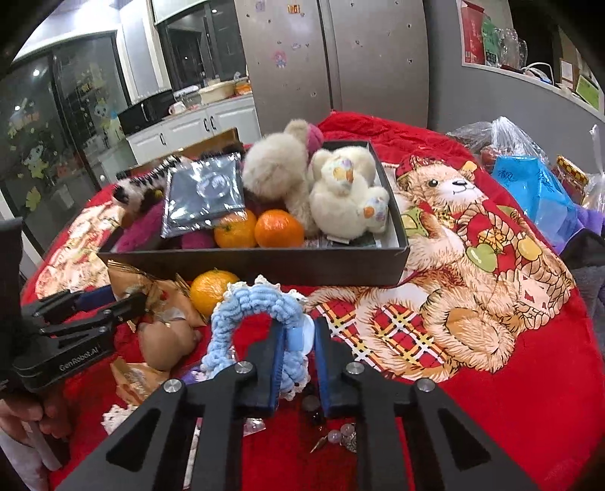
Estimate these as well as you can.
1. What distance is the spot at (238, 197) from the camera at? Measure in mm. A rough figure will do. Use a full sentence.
The range from the camera to the spot at (238, 197) is 185 mm.
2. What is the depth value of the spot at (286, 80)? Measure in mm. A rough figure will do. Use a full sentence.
Measured from the camera, the spot at (286, 80) is 870 mm away.
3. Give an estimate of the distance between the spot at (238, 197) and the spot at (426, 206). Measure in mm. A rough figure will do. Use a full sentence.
The direct distance between the spot at (238, 197) and the spot at (426, 206) works out to 194 mm.
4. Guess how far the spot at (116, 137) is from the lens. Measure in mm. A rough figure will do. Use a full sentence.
In camera coordinates, the spot at (116, 137) has a depth of 1491 mm.
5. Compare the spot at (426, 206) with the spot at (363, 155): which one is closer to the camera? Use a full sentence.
The nearer to the camera, of the spot at (426, 206) and the spot at (363, 155), is the spot at (363, 155).
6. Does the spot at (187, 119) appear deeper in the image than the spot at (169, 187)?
yes
